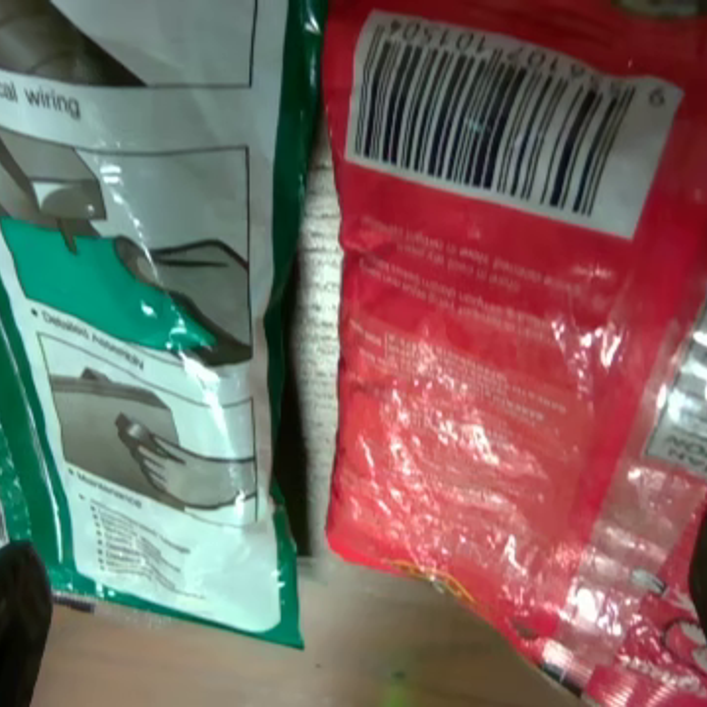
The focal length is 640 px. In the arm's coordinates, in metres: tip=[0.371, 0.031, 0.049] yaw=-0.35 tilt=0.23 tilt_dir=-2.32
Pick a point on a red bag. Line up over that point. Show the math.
Red bag: at (666, 207)
Going straight down, the gripper lands at: (369, 432)
Error right in the picture ≈ 0.036 m
Error up in the picture ≈ 0.053 m
Picture right, in the arm's axes = (cos(yaw), sin(yaw)) = (cos(-0.35), sin(-0.35)) = (0.939, -0.343)
Picture up, in the arm's axes = (-sin(yaw), cos(yaw)) = (0.343, 0.939)
Move = error right · picture right + error up · picture up = 0.036 · (0.939, -0.343) + 0.053 · (0.343, 0.939) = (0.052, 0.037) m
Goal = tip + move = (0.371, 0.031) + (0.052, 0.037) = (0.423, 0.068) m
Distance to move = √(0.052² + 0.037²) = 0.064 m
Already lined up (within 0.02 m)? 0.064 ≥ 0.02, so no
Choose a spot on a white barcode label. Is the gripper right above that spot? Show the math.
White barcode label: at (488, 118)
Going straight down, the gripper lands at: (369, 432)
Error right in the picture ≈ 0.014 m
Error up in the picture ≈ 0.060 m
Picture right, in the arm's axes = (cos(yaw), sin(yaw)) = (cos(-0.35), sin(-0.35)) = (0.939, -0.343)
Picture up, in the arm's axes = (-sin(yaw), cos(yaw)) = (0.343, 0.939)
Move = error right · picture right + error up · picture up = 0.014 · (0.939, -0.343) + 0.060 · (0.343, 0.939) = (0.034, 0.052) m
Goal = tip + move = (0.371, 0.031) + (0.034, 0.052) = (0.405, 0.083) m
Distance to move = √(0.034² + 0.052²) = 0.062 m
Lined up (within 0.02 m)? 0.062 ≥ 0.02, so no
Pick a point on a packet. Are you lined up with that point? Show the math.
Packet: at (20, 313)
Going straight down, the gripper lands at: (369, 432)
Error right in the picture ≈ -0.068 m
Error up in the picture ≈ 0.018 m
Picture right, in the arm's axes = (cos(yaw), sin(yaw)) = (cos(-0.35), sin(-0.35)) = (0.939, -0.343)
Picture up, in the arm's axes = (-sin(yaw), cos(yaw)) = (0.343, 0.939)
Move = error right · picture right + error up · picture up = -0.068 · (0.939, -0.343) + 0.018 · (0.343, 0.939) = (-0.058, 0.040) m
Goal = tip + move = (0.371, 0.031) + (-0.058, 0.040) = (0.313, 0.071) m
Distance to move = √((-0.058)² + 0.040²) = 0.070 m
Lined up (within 0.02 m)? 0.070 ≥ 0.02, so no
